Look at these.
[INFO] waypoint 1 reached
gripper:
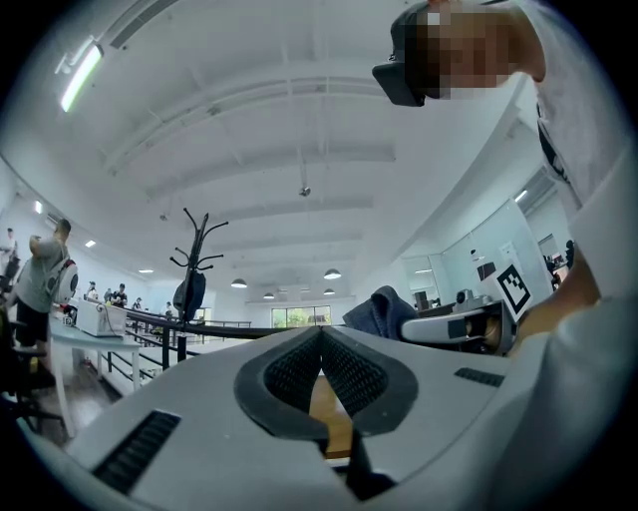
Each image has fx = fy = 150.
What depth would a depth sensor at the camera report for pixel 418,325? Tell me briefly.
The camera is 0.5 feet from pixel 418,325.
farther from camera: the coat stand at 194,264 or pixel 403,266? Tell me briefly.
Pixel 403,266 is the farther one.
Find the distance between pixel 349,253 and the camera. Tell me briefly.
20.3 feet or so.
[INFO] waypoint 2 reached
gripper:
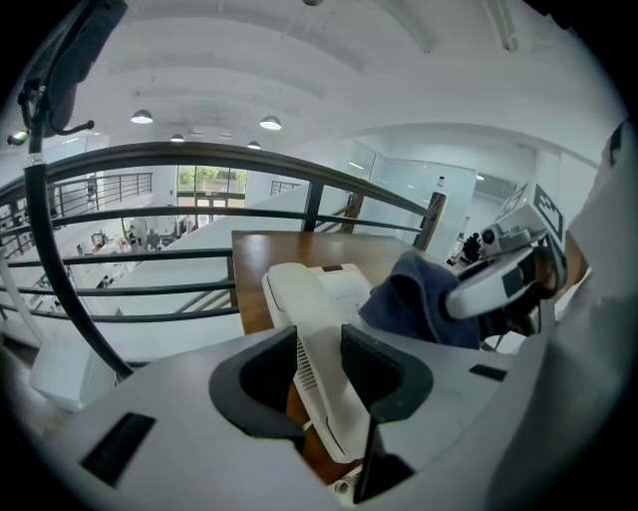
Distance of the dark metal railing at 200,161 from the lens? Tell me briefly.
It's 1.2 feet away.
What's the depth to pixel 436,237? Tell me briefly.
Maybe 10.7 feet.
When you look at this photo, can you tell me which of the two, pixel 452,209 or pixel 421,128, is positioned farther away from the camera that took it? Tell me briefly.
It's pixel 452,209.
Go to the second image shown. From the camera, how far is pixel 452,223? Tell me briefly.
Maybe 9.4 feet.
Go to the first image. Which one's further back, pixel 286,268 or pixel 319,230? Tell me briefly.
Pixel 286,268, by depth.
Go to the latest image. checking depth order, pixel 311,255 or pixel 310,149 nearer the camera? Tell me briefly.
pixel 311,255
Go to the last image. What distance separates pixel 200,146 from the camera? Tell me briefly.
The depth is 1.1 feet.
